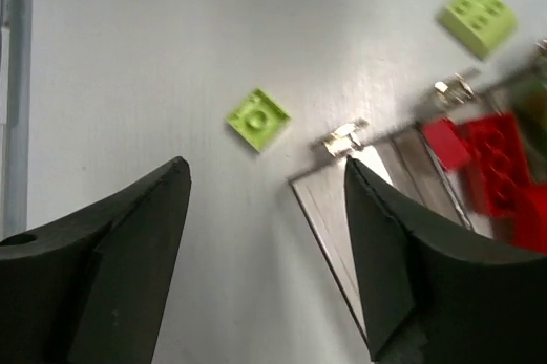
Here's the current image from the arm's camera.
Q1. To slide the tiny lime cube at (258, 119) away from the lime studded brick at (476, 17), which way do I push it, right or left, from the camera's view?
A1. Left.

Q2. In top-left-origin pixel coordinates, would checking whether the y of the lime studded brick at (476, 17) is below the y of the tiny lime cube at (258, 119) numerically return true?
A2. Yes.

Q3. Would a person facing the camera need to reach to their left to get the lime studded brick at (476, 17)?
A3. Yes.

